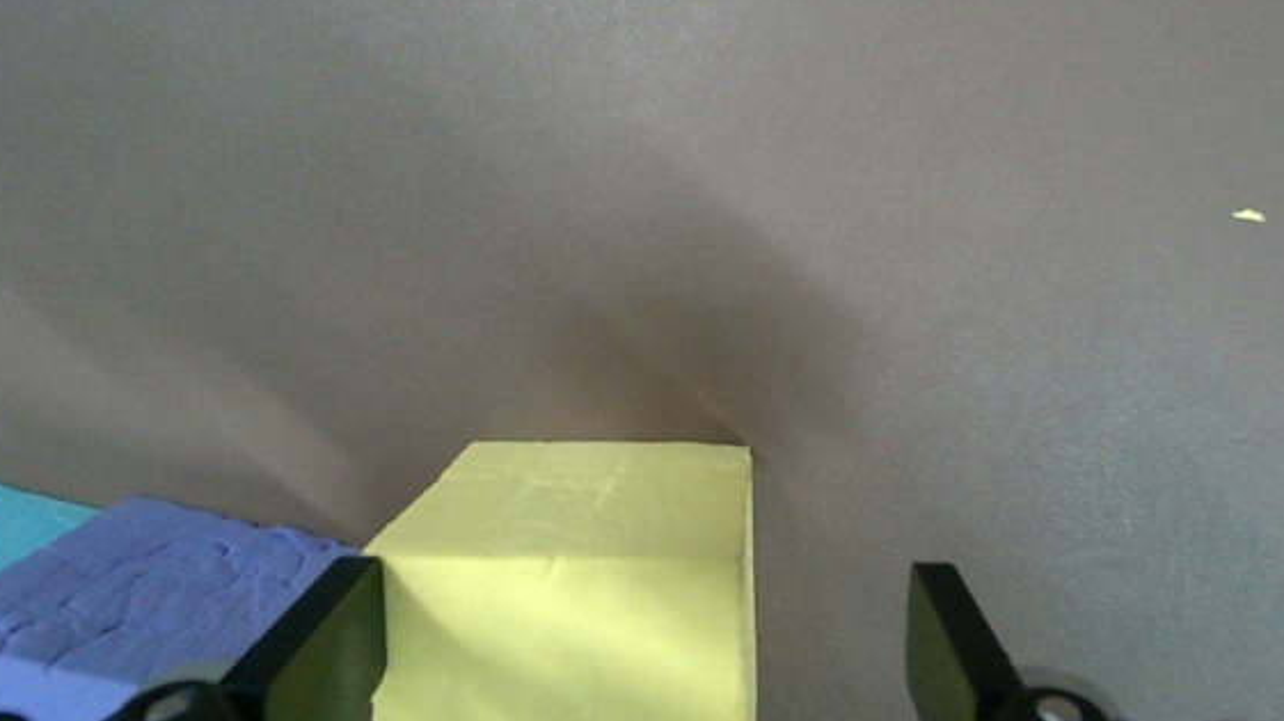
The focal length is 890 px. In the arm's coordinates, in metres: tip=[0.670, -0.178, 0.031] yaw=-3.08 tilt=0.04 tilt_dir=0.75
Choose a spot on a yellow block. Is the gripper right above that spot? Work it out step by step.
Yellow block: pixel (573, 577)
Spot straight below the gripper: (649, 608)
Gap right in the picture ≈ -0.010 m
Gap up in the picture ≈ 0.018 m
Picture right, in the arm's axes = (cos(yaw), sin(yaw)) = (cos(-3.08), sin(-3.08)) = (-0.998, -0.062)
Picture up, in the arm's axes = (-sin(yaw), cos(yaw)) = (0.062, -0.998)
Move = gap right * picture right + gap up * picture up = -0.010 * (-0.998, -0.062) + 0.018 * (0.062, -0.998) = (0.011, -0.017) m
Target = tip + move = (0.670, -0.178) + (0.011, -0.017) = (0.681, -0.195) m
Distance to move = sqrt(0.011^2 + (-0.017)^2) = 0.02025 m
Lined up (within 0.02 m)? 0.02025 >= 0.02, so no
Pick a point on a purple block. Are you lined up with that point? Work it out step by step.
Purple block: pixel (156, 593)
Spot straight below the gripper: (649, 608)
Gap right in the picture ≈ -0.096 m
Gap up in the picture ≈ 0.002 m
Picture right, in the arm's axes = (cos(yaw), sin(yaw)) = (cos(-3.08), sin(-3.08)) = (-0.998, -0.062)
Picture up, in the arm's axes = (-sin(yaw), cos(yaw)) = (0.062, -0.998)
Move = gap right * picture right + gap up * picture up = -0.096 * (-0.998, -0.062) + 0.002 * (0.062, -0.998) = (0.096, 0.004) m
Target = tip + move = (0.670, -0.178) + (0.096, 0.004) = (0.766, -0.174) m
Distance to move = sqrt(0.096^2 + 0.004^2) = 0.096 m
Lined up (within 0.02 m)? 0.096 >= 0.02, so no
